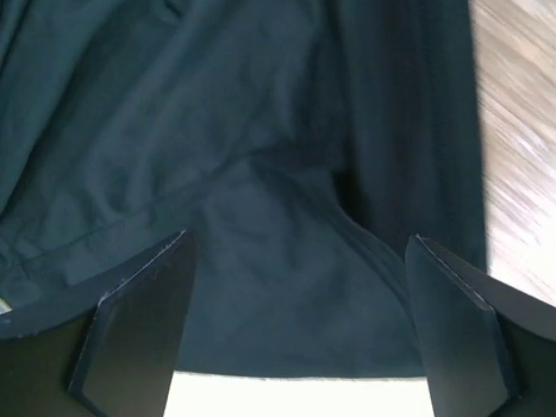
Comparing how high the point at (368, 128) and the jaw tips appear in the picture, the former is higher.
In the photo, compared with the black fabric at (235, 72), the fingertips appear lower.
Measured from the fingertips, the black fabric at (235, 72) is 9.3 centimetres away.
